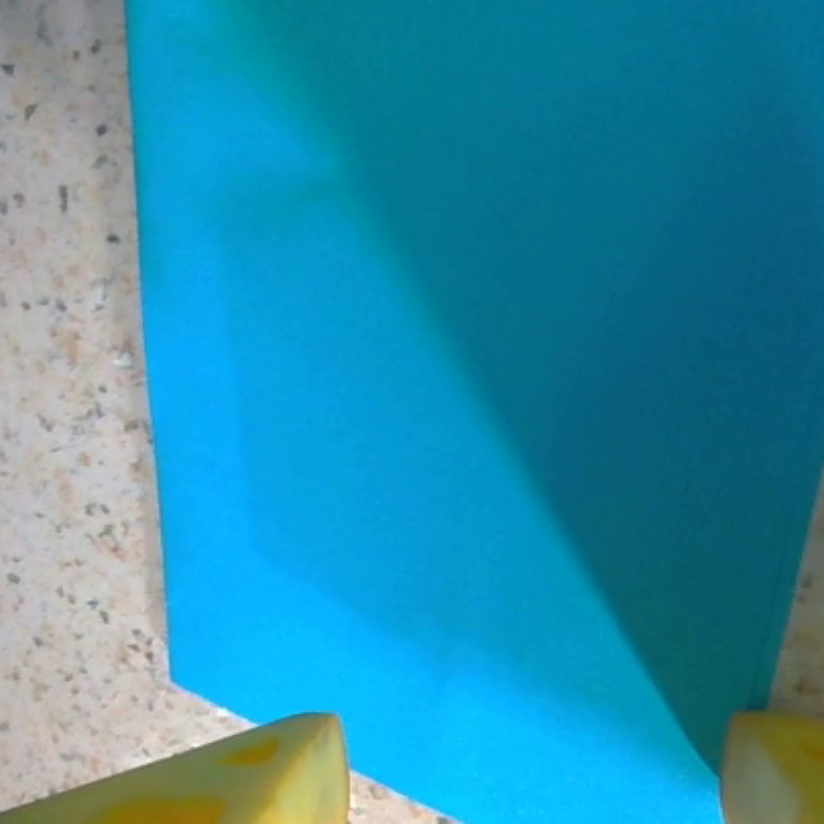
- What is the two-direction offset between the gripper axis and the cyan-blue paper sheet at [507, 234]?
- Left: 0.1 in, then up: 2.2 in
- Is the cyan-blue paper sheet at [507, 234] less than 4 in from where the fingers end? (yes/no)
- Yes
